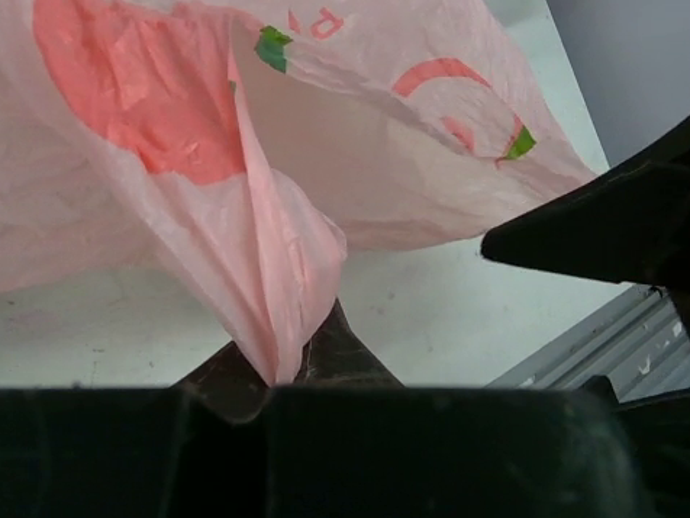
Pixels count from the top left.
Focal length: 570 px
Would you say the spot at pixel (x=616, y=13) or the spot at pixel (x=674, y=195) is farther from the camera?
the spot at pixel (x=616, y=13)
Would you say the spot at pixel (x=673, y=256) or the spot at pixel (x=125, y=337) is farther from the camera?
the spot at pixel (x=125, y=337)
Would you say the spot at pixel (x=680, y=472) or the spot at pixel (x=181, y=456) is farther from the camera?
the spot at pixel (x=680, y=472)
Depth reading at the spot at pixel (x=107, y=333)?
349 mm
